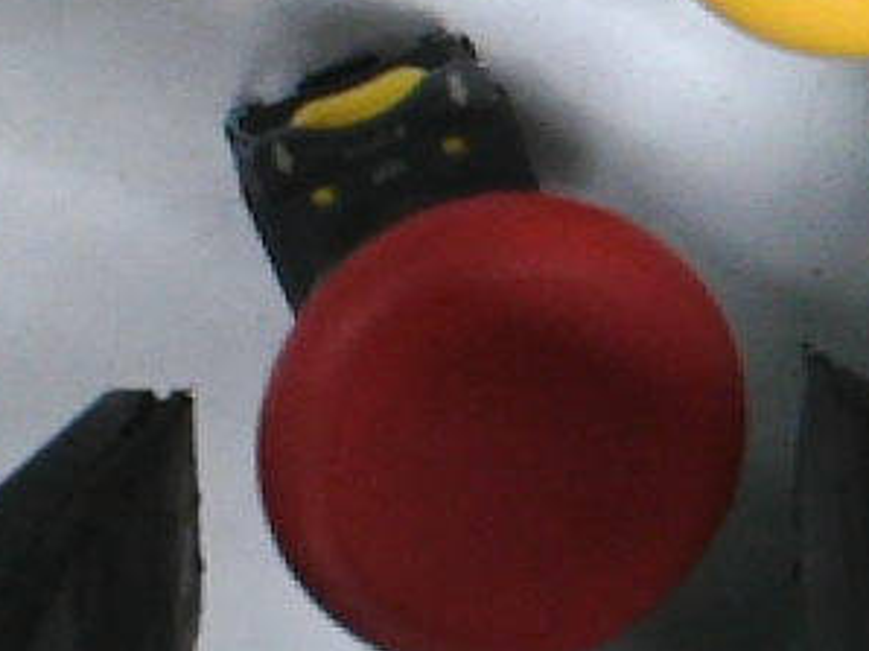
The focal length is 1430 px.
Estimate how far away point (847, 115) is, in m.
0.193
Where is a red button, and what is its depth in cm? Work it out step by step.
Pixel: (503, 424)
Edges: (326, 607), (675, 258)
Size in the image = √((675 − 326)² + (607 − 258)²) = 494 px
Real size ≈ 3.8 cm
Distance from the camera = focal length × real size ÷ size in the image = 1430 × 3.8 ÷ 494 = 11.0 cm
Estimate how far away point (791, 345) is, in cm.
19.9
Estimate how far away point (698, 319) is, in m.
0.111
